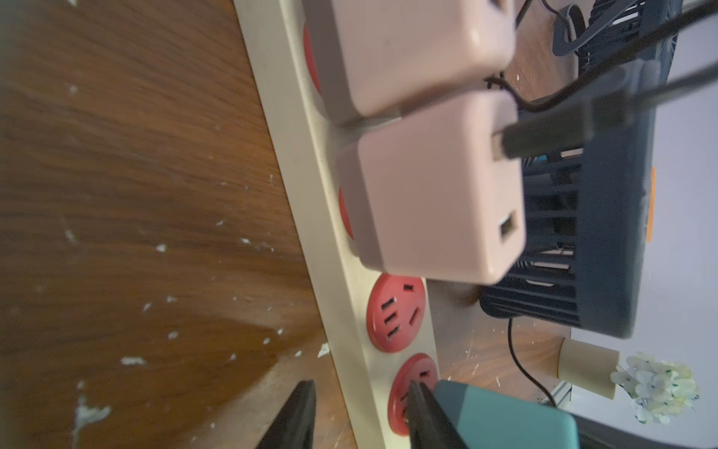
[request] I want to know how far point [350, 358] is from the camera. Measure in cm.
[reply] 11
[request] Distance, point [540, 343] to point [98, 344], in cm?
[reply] 47
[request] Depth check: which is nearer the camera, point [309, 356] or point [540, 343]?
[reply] point [309, 356]
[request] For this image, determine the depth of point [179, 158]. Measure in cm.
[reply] 9
